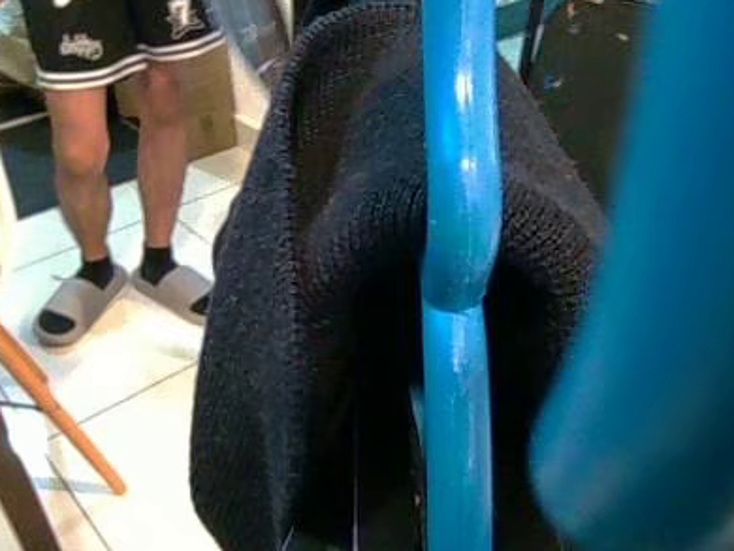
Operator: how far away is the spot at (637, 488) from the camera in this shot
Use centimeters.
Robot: About 9.0cm
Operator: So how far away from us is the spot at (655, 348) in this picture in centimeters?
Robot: About 8.7cm
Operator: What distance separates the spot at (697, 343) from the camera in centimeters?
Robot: About 8.8cm
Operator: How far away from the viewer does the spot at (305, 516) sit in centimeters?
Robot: About 7.2cm
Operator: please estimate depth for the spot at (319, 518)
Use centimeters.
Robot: About 7.1cm
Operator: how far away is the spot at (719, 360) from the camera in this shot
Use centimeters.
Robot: About 8.8cm
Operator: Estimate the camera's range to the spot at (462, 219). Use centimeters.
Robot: About 6.2cm
